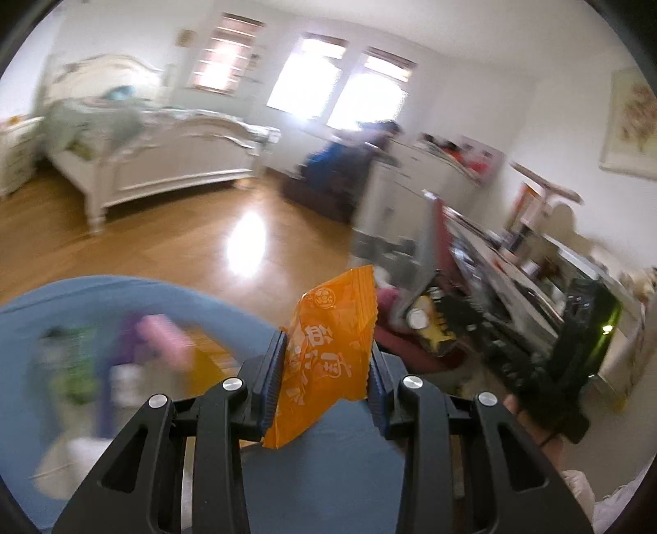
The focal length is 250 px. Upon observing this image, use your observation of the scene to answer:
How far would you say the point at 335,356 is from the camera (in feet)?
0.318

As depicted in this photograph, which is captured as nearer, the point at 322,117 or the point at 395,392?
the point at 395,392

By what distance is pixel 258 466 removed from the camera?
17.5 centimetres

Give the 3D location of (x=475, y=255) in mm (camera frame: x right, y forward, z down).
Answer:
(458, 666, -58)

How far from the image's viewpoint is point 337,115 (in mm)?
2956

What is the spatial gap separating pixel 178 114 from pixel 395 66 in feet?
9.912

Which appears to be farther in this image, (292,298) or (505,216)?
(505,216)

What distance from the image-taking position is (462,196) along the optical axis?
2069 mm

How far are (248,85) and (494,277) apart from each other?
4.092m

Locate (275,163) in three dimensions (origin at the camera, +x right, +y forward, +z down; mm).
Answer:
(-706, 3408, -1625)

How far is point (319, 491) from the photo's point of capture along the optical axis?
0.563 feet

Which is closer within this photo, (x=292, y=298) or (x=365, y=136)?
(x=292, y=298)

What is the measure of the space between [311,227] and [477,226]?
1.566 meters

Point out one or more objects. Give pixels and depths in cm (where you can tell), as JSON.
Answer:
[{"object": "orange snack wrapper", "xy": [329, 353], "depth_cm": 9.8}, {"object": "glossy wooden floor", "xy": [185, 238], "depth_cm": 137.2}, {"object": "cluttered shelf", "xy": [513, 263]}, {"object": "white bed", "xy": [164, 156], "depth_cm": 126.2}, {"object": "blue tub", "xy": [230, 304]}]

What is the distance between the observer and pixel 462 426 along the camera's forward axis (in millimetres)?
62

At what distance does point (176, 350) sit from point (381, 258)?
638mm

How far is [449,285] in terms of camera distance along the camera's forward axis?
1.858 ft

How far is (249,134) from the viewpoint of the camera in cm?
199.8
